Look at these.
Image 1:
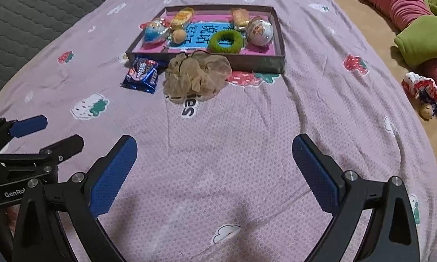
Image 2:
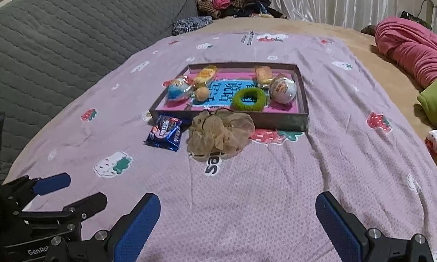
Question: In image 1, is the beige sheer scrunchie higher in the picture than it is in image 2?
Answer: Yes

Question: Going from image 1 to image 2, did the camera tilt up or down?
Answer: Up

